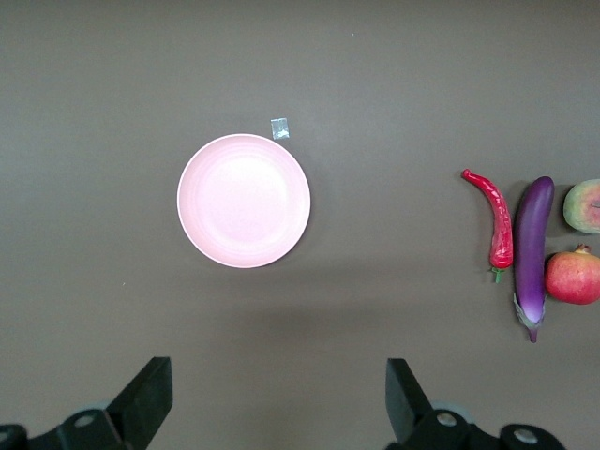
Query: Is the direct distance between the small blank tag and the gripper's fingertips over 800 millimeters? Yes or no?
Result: No
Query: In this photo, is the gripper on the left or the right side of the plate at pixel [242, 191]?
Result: right
